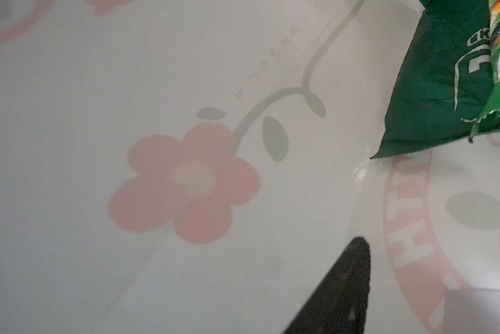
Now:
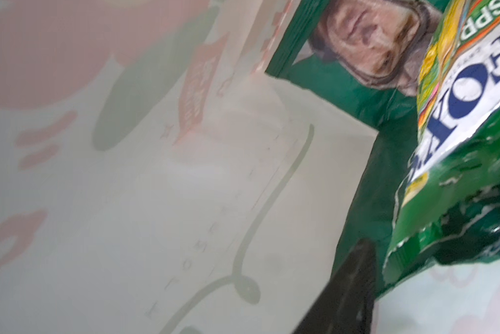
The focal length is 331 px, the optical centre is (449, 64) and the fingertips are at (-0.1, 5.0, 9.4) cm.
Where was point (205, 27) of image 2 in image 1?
out of view
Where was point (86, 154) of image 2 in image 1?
out of view
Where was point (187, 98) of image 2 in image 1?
out of view
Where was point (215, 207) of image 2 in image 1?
[285, 24]
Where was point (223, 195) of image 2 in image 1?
[292, 16]
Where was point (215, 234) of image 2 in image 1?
[286, 48]
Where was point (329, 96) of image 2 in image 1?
out of view
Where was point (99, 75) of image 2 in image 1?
out of view
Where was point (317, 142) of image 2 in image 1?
out of view
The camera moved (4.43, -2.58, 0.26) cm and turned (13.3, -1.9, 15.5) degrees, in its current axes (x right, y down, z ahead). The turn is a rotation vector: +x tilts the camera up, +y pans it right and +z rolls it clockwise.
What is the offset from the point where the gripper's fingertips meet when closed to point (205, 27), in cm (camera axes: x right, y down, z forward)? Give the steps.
In image 1: out of view, so can't triangulate
Depth ≈ 15.9 cm
Right of the camera = (x − centre x) × depth / focal length = (205 − 449) × 15.9 / 331 = -11.7 cm
Down from the camera = (y − centre y) × depth / focal length = (27 − 64) × 15.9 / 331 = -1.8 cm
Offset = (right, down, depth) − fingertips = (-11.7, -1.8, 15.9) − (-0.1, 5.0, 9.4) = (-11.6, -6.8, 6.5) cm
Would closing now pinch that exact spot? no
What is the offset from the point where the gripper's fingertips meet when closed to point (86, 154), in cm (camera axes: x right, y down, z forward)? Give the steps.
In image 1: out of view, so can't triangulate
Depth ≈ 13.4 cm
Right of the camera ≈ -14.8 cm
Down from the camera ≈ 3.3 cm
Offset = (right, down, depth) − fingertips = (-14.8, 3.3, 13.4) − (-0.1, 5.0, 9.4) = (-14.7, -1.7, 4.0) cm
Would closing now pinch that exact spot? no
